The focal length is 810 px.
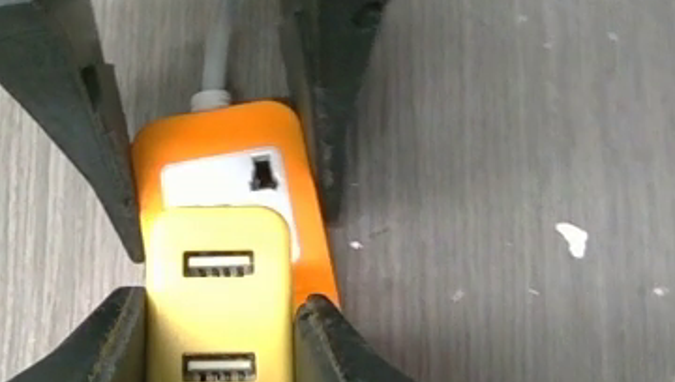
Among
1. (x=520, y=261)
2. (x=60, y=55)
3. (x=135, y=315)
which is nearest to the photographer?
(x=135, y=315)

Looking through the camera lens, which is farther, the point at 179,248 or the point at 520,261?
the point at 520,261

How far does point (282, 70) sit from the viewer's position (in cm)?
26.3

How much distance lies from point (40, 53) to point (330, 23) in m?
0.063

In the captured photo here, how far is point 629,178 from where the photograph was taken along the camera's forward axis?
24.9 cm

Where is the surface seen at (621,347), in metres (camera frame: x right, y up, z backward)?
(0.079, -0.044, -0.240)

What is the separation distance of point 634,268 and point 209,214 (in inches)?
5.89

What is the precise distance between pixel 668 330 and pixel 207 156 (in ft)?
0.455

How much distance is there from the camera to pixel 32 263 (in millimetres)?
255

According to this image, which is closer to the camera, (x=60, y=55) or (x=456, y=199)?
(x=60, y=55)

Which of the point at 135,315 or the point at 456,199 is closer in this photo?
the point at 135,315

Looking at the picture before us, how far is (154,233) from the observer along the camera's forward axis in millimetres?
140

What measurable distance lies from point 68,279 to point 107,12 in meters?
0.092

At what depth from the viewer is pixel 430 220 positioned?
250 millimetres

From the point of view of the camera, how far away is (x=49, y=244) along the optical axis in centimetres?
25.5

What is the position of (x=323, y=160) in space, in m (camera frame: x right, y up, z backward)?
(-0.004, 0.008, -0.220)

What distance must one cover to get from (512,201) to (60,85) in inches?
5.44

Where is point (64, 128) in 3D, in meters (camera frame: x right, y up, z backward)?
(-0.065, 0.015, -0.187)

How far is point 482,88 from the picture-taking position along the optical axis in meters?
0.257

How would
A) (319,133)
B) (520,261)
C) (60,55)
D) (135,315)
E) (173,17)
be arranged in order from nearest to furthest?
1. (135,315)
2. (60,55)
3. (319,133)
4. (520,261)
5. (173,17)

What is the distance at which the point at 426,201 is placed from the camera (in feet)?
0.824

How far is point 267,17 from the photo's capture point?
0.267 metres

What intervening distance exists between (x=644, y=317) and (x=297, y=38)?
127 mm
